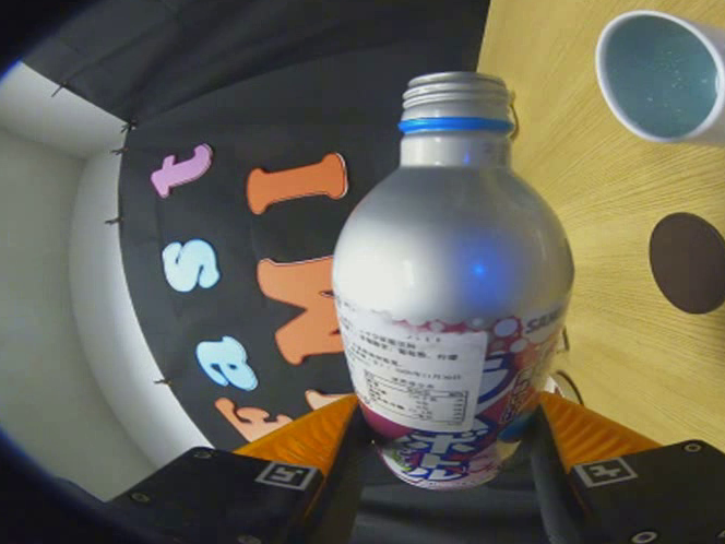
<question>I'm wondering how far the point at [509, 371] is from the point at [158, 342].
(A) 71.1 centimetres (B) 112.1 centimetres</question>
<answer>B</answer>
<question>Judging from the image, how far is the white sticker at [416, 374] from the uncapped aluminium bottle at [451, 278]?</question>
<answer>3.1 centimetres</answer>
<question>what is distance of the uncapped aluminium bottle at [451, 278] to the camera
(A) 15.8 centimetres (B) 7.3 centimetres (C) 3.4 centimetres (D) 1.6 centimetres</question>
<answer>B</answer>
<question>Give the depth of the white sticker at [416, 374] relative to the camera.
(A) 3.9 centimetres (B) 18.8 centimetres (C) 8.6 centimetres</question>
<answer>C</answer>
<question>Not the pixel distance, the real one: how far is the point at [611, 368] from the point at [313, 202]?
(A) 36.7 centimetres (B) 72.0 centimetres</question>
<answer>B</answer>
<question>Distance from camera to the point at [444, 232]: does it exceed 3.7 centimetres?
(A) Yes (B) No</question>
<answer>A</answer>
